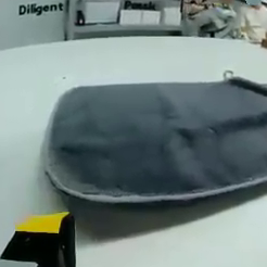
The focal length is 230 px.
[request] Give me the depth of the towel at x=209, y=137.
[reply] Approx. 0.281 metres
[request] how far away is the spot at pixel x=124, y=26 from the camera in this shot
[reply] Approx. 2.157 metres
[request] Please tell me the depth of the spot at pixel x=150, y=258 as seen from the camera.
[reply] Approx. 0.154 metres
[request] What is the depth value of the spot at pixel x=63, y=265?
[reply] Approx. 0.085 metres
[request] From where this photo was taken, how far away is the spot at pixel x=186, y=238?
[reply] Approx. 0.167 metres
[request] Ranking the spot at pixel x=116, y=47 and the spot at pixel x=81, y=2 by distance from the camera, which comes out farther?
[reply] The spot at pixel x=81, y=2
[request] What's the camera depth reading for the spot at pixel x=112, y=66?
[reply] Approx. 0.588 metres
